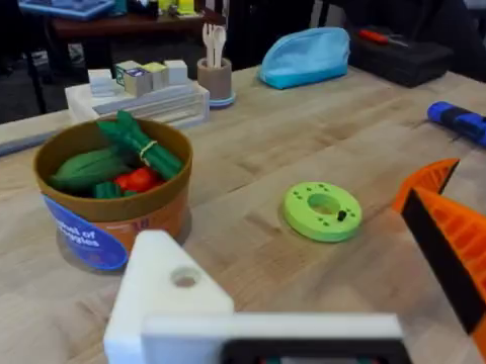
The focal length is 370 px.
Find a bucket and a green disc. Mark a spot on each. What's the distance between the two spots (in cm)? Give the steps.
Bucket: at (102, 223), depth ≈ 29.5 cm
Green disc: at (322, 210), depth ≈ 43.6 cm
Difference across the image ≈ 21.1 cm
Depth difference = 43.6 - 29.5 = 14.1 cm
Straight-line distance = √(difference across the image² + depth difference²) = √(21.1² + 14.1²) = 25.4 cm
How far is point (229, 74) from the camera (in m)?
0.626
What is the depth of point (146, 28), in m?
1.408
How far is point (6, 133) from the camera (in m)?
0.527
